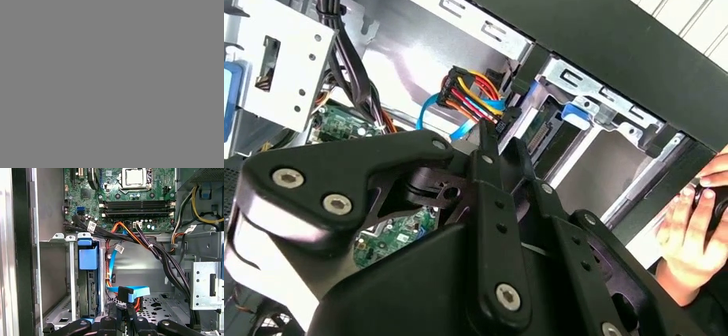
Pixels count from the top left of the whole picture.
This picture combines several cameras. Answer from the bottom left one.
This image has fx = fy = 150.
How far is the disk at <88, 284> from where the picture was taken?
0.195 meters

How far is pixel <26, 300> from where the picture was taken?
0.178 meters

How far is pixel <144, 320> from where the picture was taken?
0.109 meters

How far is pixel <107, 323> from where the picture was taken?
0.103 meters

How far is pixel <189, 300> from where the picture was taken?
0.205 meters

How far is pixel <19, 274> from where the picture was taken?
0.176 meters

